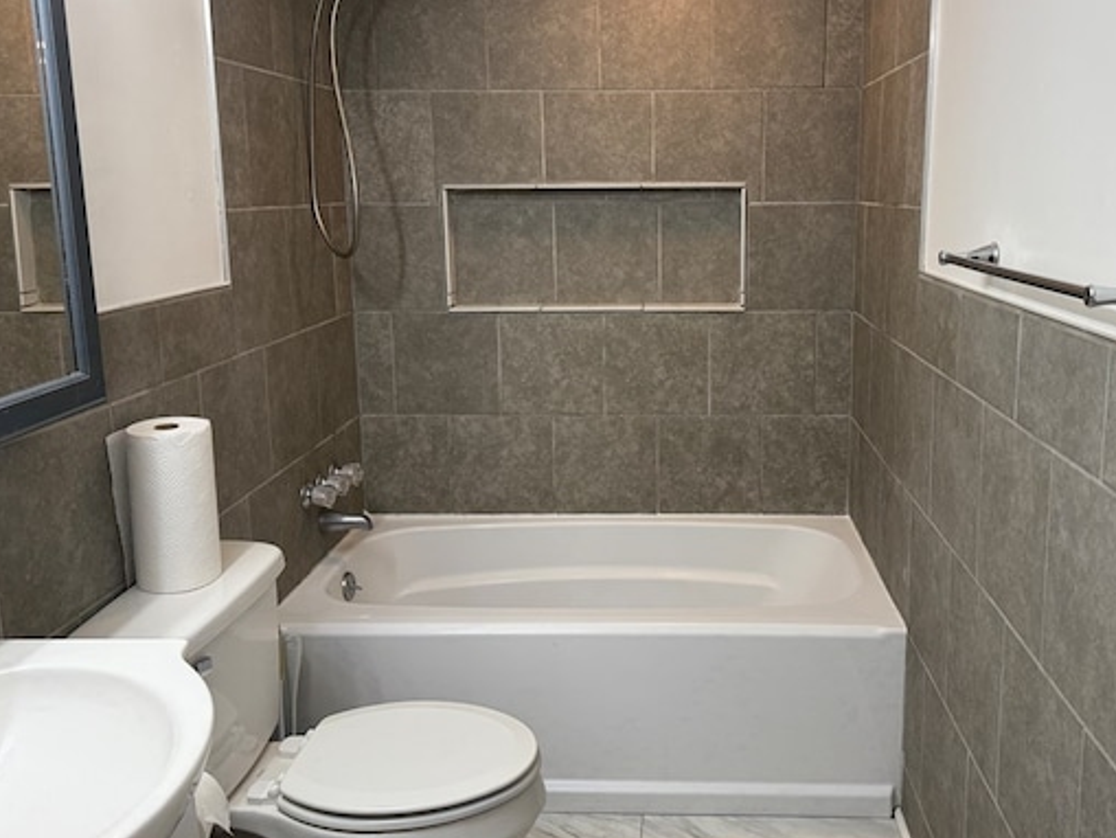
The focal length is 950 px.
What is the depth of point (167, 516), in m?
1.683
